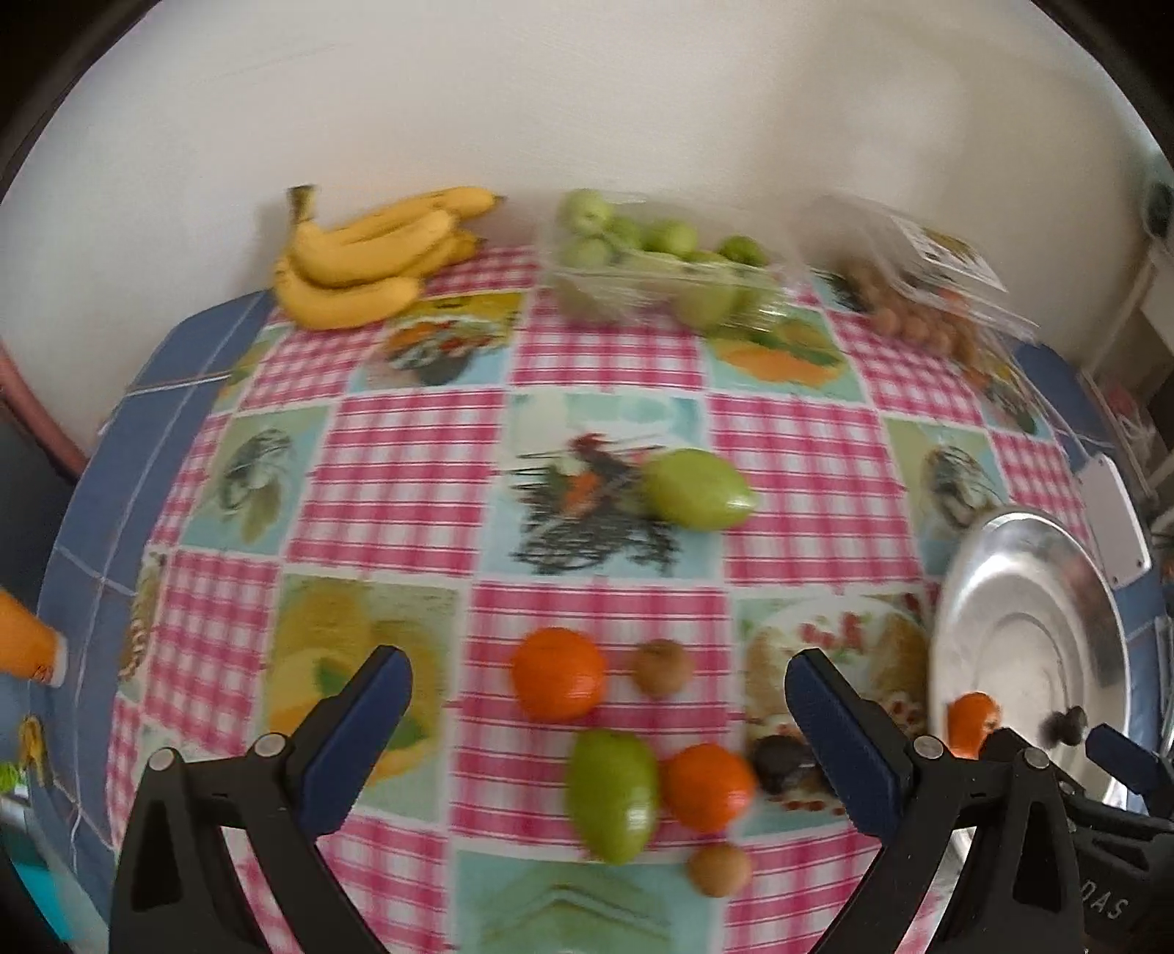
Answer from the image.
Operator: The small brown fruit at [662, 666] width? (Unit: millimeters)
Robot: 26 mm
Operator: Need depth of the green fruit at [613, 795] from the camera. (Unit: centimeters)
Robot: 14.0 cm
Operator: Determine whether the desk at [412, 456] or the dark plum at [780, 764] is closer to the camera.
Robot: the dark plum
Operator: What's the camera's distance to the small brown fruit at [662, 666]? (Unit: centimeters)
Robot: 17.4 cm
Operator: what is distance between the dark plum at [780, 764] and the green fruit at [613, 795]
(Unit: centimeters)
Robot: 7.1 cm
